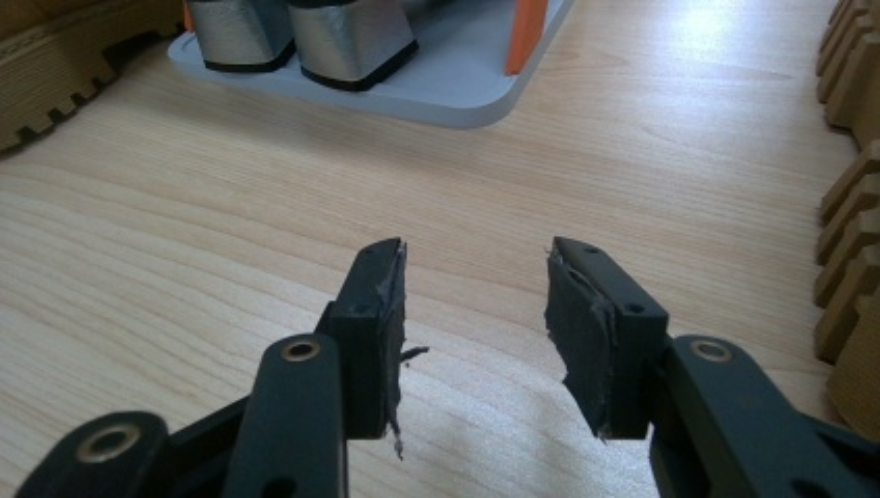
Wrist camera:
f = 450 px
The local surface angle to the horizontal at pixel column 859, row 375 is 90 deg.
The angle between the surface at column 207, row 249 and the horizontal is 0 deg.
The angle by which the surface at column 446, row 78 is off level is 1 deg.
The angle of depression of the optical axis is 53 deg.
